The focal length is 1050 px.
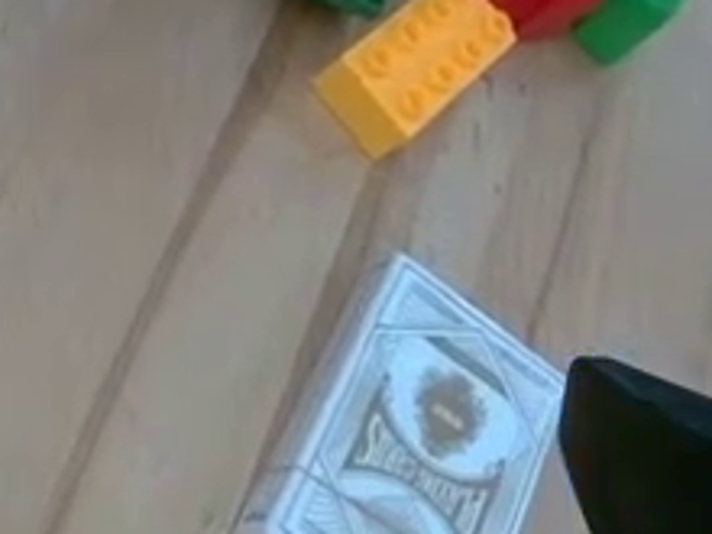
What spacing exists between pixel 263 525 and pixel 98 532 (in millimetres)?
41

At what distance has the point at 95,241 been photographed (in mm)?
275

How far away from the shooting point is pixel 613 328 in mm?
367

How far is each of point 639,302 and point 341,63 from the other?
13.4 cm

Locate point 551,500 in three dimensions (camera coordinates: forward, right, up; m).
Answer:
(0.334, 0.055, -0.068)

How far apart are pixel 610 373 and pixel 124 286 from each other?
0.189 meters

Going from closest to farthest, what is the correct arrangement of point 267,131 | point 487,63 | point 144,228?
point 144,228
point 267,131
point 487,63

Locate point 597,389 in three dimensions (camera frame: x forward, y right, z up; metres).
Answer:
(0.108, 0.022, -0.012)

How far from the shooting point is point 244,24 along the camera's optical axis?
322 mm

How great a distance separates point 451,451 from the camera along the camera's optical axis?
11.64 inches

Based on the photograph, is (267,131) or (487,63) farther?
(487,63)

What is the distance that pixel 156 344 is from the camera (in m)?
0.277

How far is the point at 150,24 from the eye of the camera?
303mm

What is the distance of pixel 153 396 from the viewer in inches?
10.72

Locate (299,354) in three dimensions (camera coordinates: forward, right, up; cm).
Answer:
(30.0, -1.7, -2.4)

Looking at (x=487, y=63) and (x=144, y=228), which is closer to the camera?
(x=144, y=228)

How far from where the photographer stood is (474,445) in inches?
11.83

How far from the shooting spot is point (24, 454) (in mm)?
249

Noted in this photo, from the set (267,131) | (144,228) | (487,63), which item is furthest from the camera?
(487,63)

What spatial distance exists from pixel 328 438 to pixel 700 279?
17.6cm

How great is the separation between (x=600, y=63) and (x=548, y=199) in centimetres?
6.4

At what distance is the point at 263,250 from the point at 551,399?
0.092m
